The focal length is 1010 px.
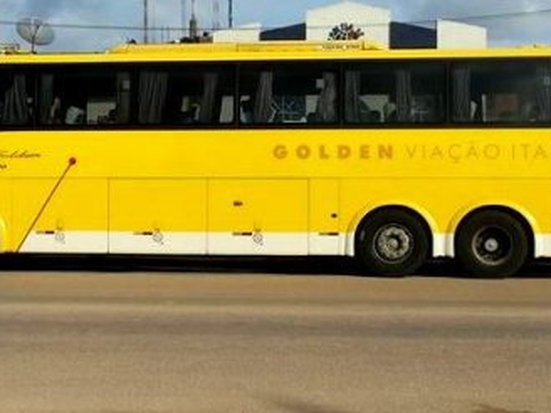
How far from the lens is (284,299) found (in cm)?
1231

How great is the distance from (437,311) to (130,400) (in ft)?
16.6

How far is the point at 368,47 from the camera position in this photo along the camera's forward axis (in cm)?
1522

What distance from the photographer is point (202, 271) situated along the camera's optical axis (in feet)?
52.8

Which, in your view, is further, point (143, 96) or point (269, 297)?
point (143, 96)

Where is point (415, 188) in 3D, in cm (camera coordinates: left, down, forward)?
(-207, -26, 1496)

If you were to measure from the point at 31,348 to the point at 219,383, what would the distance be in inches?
85.4

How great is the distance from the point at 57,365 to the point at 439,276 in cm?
833

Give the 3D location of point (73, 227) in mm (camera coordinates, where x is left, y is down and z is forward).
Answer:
(3094, 318, 15590)

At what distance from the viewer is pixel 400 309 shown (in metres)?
11.4

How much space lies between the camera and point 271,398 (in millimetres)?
7057

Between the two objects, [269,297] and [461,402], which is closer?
[461,402]

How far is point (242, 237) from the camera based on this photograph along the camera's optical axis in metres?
15.3

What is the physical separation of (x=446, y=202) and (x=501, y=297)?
271 centimetres

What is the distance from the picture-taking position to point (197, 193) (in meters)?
15.3

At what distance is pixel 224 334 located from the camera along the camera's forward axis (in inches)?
379

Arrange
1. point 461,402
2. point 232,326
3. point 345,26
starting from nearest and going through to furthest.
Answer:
point 461,402, point 232,326, point 345,26

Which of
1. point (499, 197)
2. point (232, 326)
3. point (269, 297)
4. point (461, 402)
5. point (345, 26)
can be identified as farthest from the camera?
point (345, 26)

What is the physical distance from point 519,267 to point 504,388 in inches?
306

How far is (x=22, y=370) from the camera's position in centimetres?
794

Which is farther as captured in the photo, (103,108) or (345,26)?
(345,26)

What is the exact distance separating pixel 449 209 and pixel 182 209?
4.01 meters

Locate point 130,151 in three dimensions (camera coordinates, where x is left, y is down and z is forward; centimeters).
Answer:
(220, -83, 1541)
